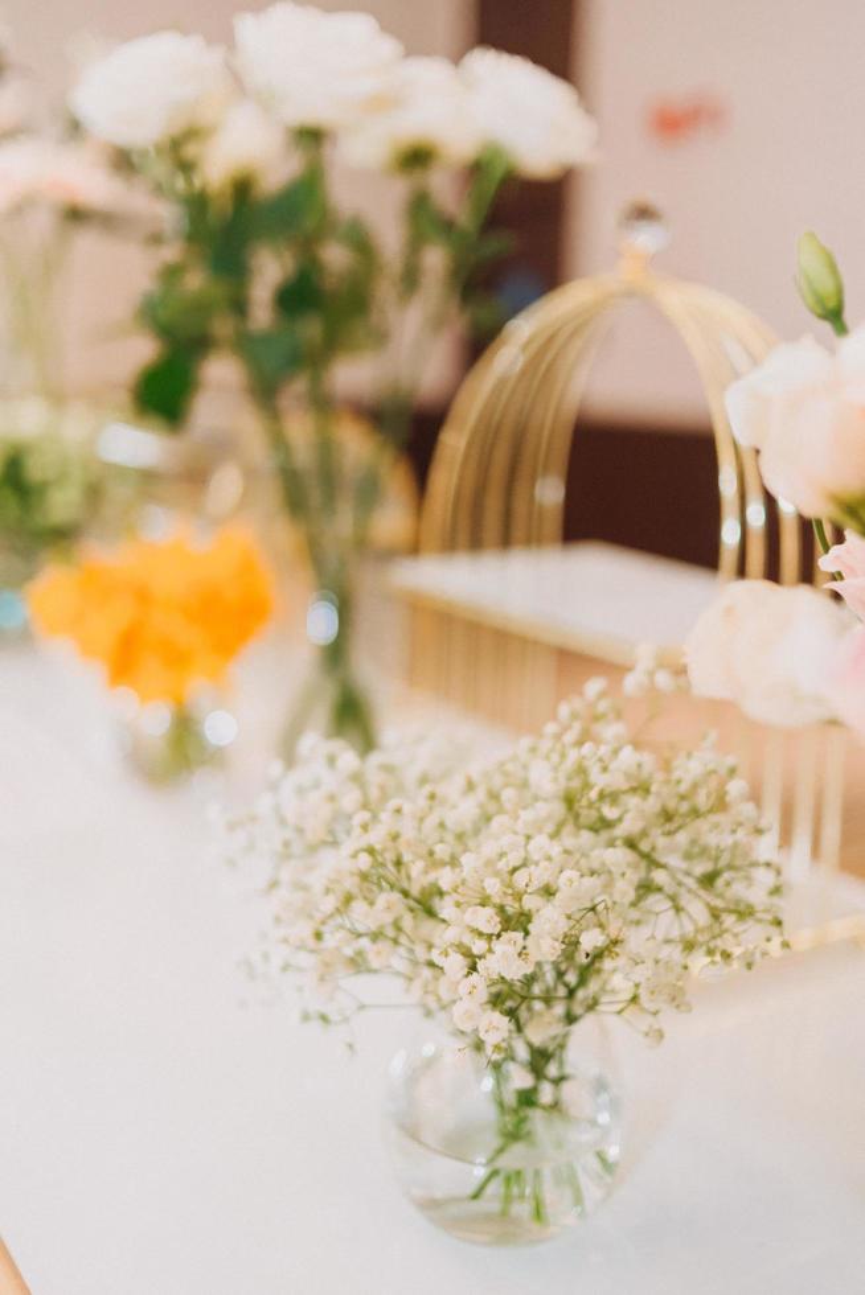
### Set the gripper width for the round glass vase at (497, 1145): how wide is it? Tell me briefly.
0.081 m

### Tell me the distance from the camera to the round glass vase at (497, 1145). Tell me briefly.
Maybe 0.774 m.

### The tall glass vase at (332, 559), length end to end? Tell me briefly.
Roughly 0.180 m at its longest.

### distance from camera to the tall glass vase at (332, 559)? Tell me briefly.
About 1.153 m from the camera.

